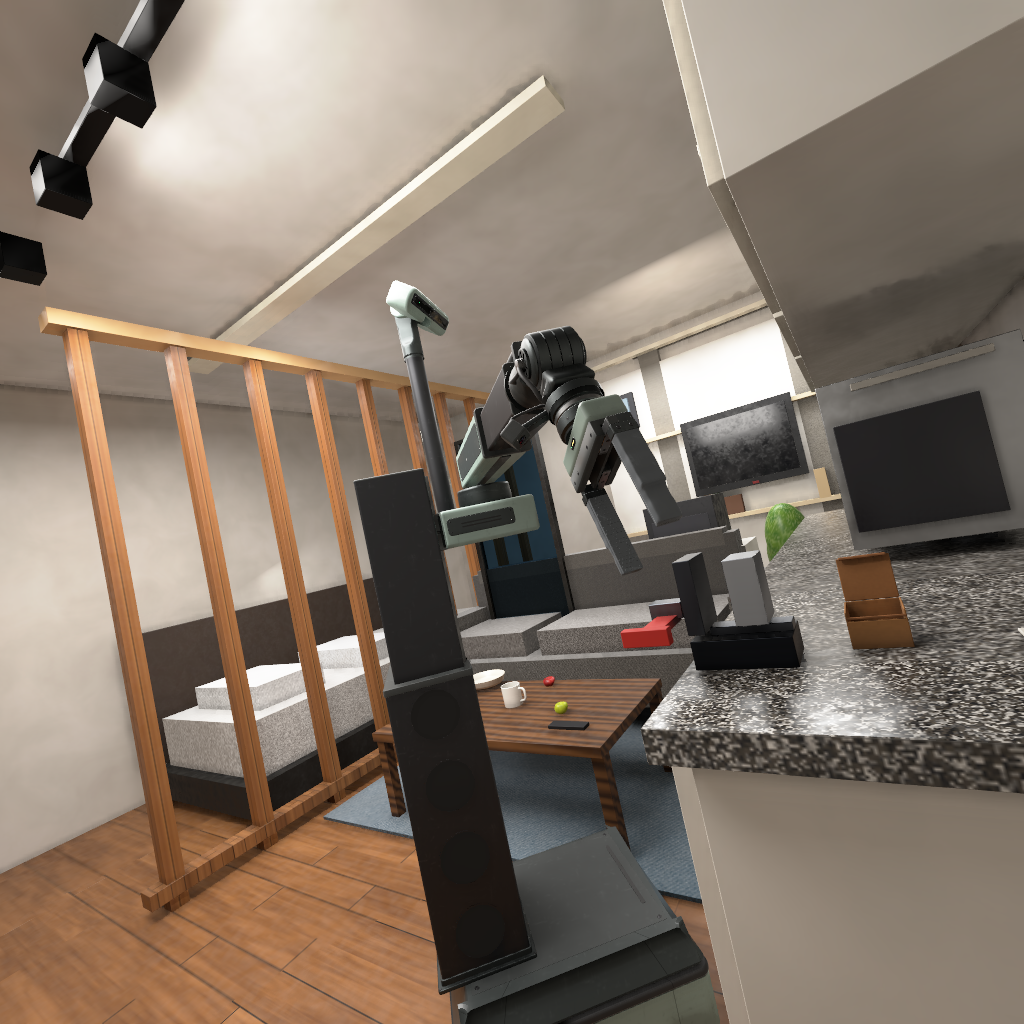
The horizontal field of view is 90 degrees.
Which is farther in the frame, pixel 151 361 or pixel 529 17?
pixel 151 361

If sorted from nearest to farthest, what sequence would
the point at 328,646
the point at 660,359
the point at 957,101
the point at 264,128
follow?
the point at 957,101
the point at 264,128
the point at 328,646
the point at 660,359

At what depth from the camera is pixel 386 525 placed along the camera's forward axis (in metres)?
1.179

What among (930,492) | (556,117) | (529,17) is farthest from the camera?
(556,117)

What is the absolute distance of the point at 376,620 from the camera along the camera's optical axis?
4.899 metres

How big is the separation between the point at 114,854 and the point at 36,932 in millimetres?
568

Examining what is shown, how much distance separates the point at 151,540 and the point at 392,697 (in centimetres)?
341.3

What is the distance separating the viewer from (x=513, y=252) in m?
2.909

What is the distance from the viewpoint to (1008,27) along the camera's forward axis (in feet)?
1.935

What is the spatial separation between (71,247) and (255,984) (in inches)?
112.48

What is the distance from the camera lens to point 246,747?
2.399m

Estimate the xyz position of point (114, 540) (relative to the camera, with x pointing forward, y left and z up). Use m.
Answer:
(2.142, 1.680, -0.120)

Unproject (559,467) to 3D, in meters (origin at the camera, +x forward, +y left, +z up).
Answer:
(5.506, -0.516, 0.483)

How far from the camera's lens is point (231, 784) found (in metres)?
2.694

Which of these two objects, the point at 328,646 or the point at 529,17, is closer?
the point at 529,17

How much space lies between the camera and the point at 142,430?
12.210ft

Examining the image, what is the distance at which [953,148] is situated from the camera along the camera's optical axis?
810mm

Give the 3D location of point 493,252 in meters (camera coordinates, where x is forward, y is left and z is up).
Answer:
(2.865, 0.105, 1.467)

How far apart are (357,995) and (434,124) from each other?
2.900 metres

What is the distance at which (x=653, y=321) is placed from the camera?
4.485 meters

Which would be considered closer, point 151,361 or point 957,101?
point 957,101

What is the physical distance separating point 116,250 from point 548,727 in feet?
9.005

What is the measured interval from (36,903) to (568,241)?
13.941 ft
